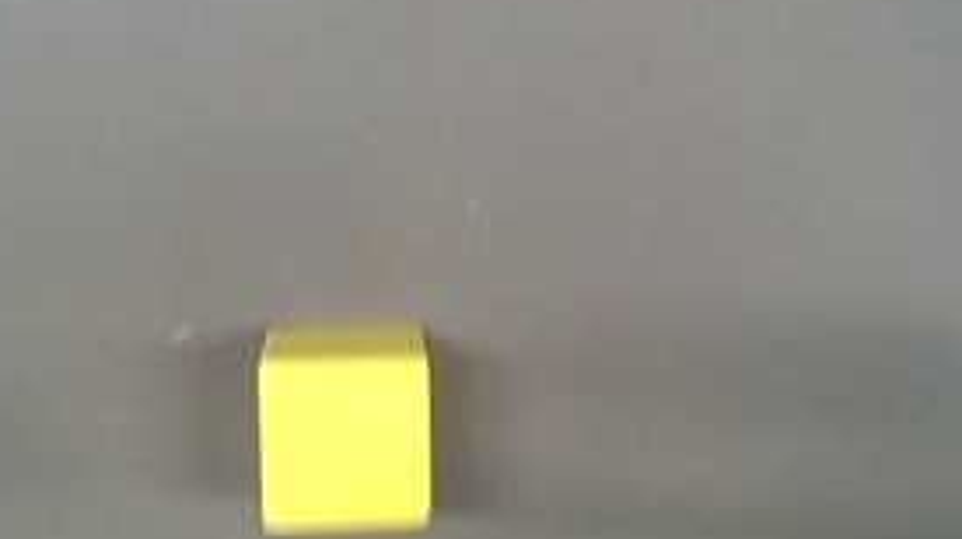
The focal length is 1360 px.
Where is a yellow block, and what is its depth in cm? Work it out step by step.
Location: (341, 386)
Edges: (259, 430), (427, 426)
Apparent span = √((427 - 259)² + (430 - 426)²) = 168 px
True span ≈ 4.8 cm
Distance from the camera = focal length · true span / apparent span = 1360 · 4.8 / 168 = 38.9 cm
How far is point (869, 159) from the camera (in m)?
0.436
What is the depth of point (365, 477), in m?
0.392
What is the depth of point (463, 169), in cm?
43.8
